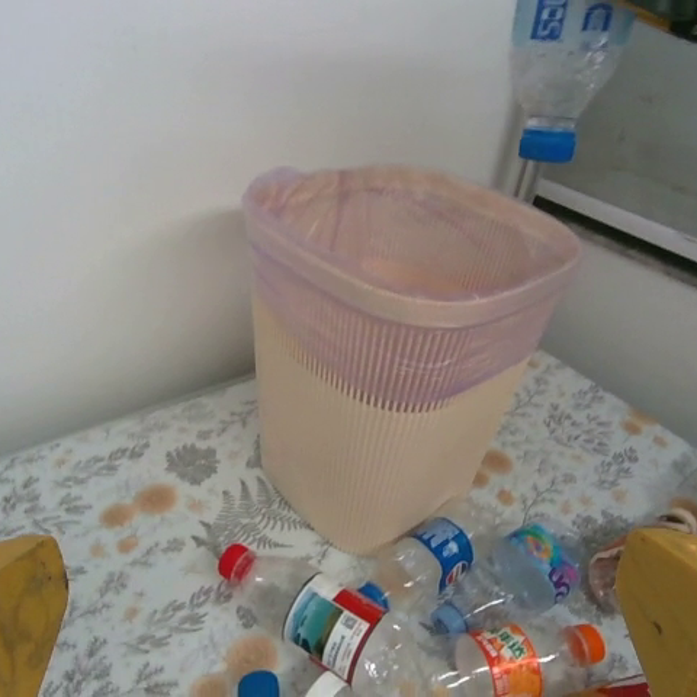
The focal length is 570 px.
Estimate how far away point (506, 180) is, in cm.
94.4
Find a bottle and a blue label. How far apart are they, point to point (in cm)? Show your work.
Bottle: at (343, 630), depth ≈ 42.6 cm
Blue label: at (440, 536), depth ≈ 51.7 cm
Difference across the image ≈ 9.9 cm
Depth difference = 51.7 − 42.6 = 9.1 cm
Total distance = √(difference across the image² + depth difference²) = √(9.9² + 9.1²) = 13.4 cm
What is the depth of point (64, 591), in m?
0.094
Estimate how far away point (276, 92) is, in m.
0.629
